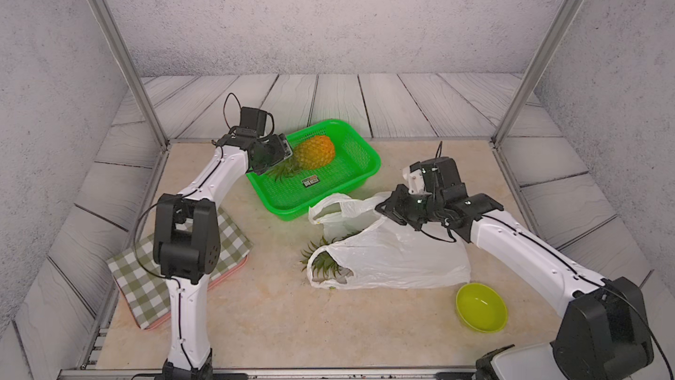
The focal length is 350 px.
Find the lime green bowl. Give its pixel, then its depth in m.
(481, 308), 0.854 m
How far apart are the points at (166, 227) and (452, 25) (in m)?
0.877
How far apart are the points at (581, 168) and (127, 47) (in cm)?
125.1
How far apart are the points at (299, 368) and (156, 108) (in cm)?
88.7
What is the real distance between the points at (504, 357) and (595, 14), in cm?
80.2
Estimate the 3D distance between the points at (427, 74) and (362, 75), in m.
0.200
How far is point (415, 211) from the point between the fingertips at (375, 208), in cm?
13.2
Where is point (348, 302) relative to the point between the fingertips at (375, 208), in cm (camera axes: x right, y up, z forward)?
-6.2, -23.7, 3.4
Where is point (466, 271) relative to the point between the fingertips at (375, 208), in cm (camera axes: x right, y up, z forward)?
22.5, -15.8, 2.4
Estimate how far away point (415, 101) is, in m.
1.161
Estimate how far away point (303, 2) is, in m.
0.921
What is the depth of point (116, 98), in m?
1.010
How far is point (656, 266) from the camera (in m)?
0.708
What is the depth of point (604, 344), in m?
0.418
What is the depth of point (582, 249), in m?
0.902
